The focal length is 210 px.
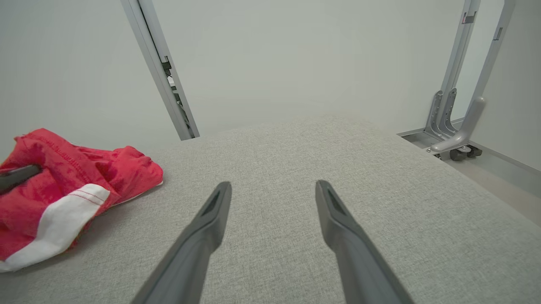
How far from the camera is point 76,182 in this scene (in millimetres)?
206

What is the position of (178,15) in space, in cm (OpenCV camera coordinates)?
(-24.4, -36.7, 55.6)

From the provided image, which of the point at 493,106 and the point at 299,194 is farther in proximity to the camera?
the point at 493,106

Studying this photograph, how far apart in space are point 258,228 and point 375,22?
775mm

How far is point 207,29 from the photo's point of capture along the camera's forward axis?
589 mm

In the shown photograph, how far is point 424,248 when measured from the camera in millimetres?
176

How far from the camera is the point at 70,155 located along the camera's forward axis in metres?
0.205

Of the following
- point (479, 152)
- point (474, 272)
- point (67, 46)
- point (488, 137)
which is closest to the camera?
point (474, 272)

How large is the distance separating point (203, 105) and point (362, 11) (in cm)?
59.3

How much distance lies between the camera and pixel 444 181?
9.10 inches

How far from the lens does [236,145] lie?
14.68 inches

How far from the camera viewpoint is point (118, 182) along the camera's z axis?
0.808 feet

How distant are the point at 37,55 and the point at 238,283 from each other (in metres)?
0.757

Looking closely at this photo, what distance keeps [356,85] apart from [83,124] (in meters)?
0.916

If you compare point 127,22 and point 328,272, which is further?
point 127,22

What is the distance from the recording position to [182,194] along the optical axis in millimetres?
270

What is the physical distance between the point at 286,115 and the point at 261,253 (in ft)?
2.071

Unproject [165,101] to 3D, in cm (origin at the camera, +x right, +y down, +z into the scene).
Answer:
(-32.5, -15.6, 65.5)

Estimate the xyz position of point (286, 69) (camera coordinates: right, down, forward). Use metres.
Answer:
(0.058, -0.270, 0.695)

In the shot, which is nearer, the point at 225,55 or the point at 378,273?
the point at 378,273

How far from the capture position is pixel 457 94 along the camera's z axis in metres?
0.859

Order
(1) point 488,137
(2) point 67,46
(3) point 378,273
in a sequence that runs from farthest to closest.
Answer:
1. (1) point 488,137
2. (2) point 67,46
3. (3) point 378,273

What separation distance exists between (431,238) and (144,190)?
0.320 metres
